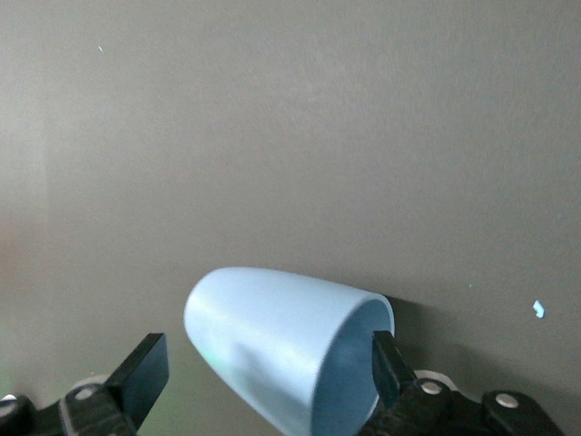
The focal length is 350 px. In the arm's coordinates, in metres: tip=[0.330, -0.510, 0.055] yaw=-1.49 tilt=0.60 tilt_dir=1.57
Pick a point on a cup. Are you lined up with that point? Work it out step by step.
Cup: at (285, 336)
Spot straight below the gripper: (271, 355)
Offset right in the image ≈ 0.010 m
Offset up in the image ≈ 0.012 m
Image right, in the arm's axes = (cos(yaw), sin(yaw)) = (cos(-1.49), sin(-1.49)) = (0.081, -0.997)
Image up, in the arm's axes = (-sin(yaw), cos(yaw)) = (0.997, 0.081)
Move = offset right × image right + offset up × image up = 0.010 × (0.081, -0.997) + 0.012 × (0.997, 0.081) = (0.013, -0.009) m
New position = tip + move = (0.330, -0.510) + (0.013, -0.009) = (0.343, -0.519) m
Length of the move = √(0.013² + (-0.009)²) = 0.016 m
Lined up (within 0.02 m)? 0.016 < 0.02, so yes
